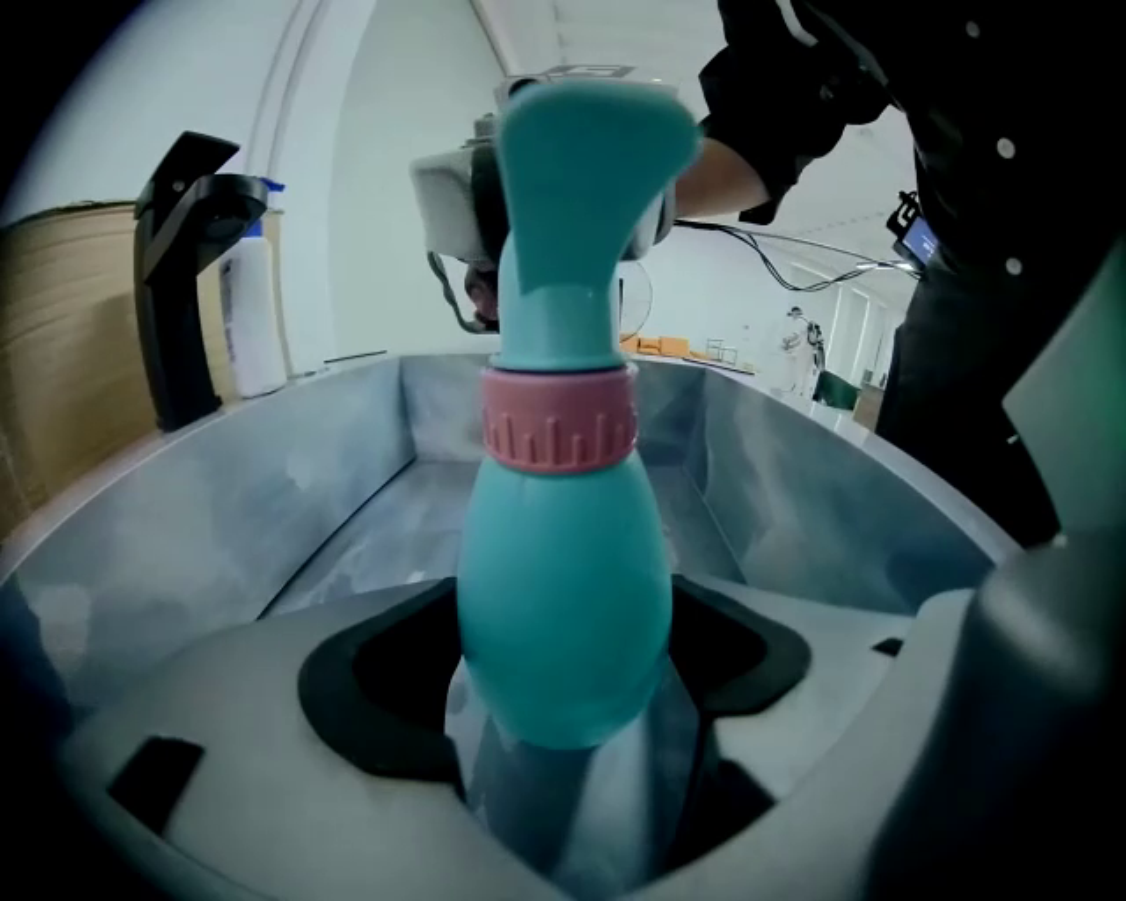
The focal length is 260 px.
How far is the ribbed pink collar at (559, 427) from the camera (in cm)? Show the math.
True size: about 1.9 cm
Opposite edges: (558, 373), (561, 474)
Size in pixels = sqrt((561 - 558)^2 + (474 - 373)^2) = 101 px
Depth = focal length * true size / size in pixels = 260 * 1.9 / 101 = 4.9 cm
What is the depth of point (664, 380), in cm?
26.8
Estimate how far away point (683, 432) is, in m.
0.292
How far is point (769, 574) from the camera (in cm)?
14.6
